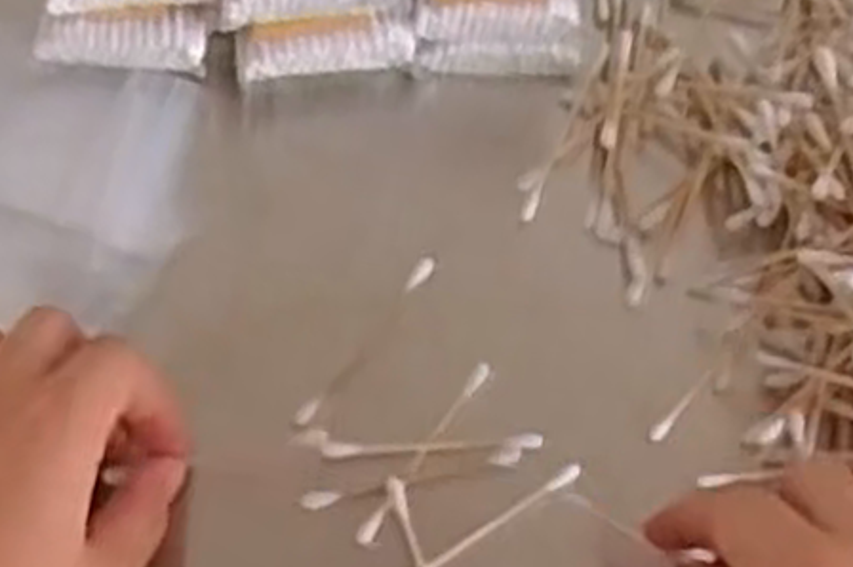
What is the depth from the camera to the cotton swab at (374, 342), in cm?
50.6
